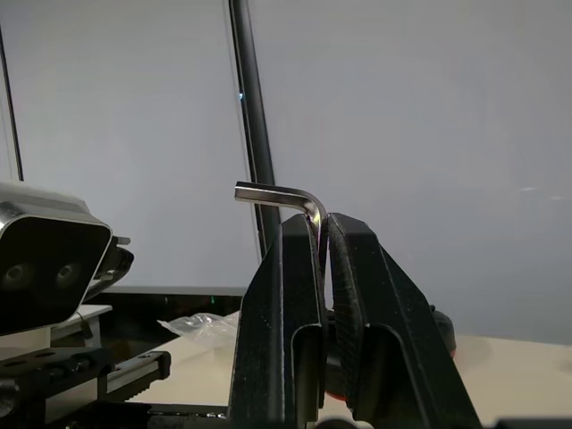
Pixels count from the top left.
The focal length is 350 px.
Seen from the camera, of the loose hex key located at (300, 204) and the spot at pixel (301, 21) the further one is the spot at pixel (301, 21).
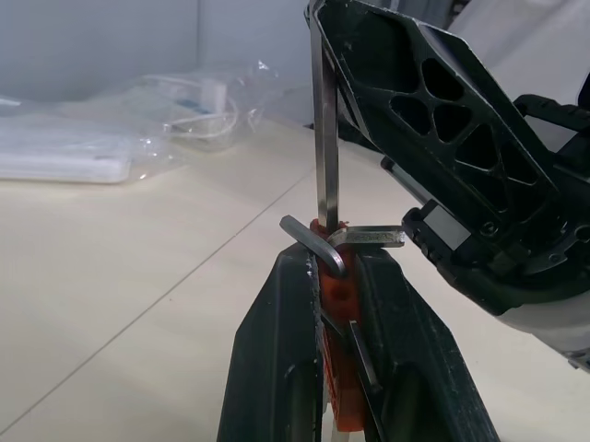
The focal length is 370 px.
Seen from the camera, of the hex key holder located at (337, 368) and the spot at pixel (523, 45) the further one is the spot at pixel (523, 45).
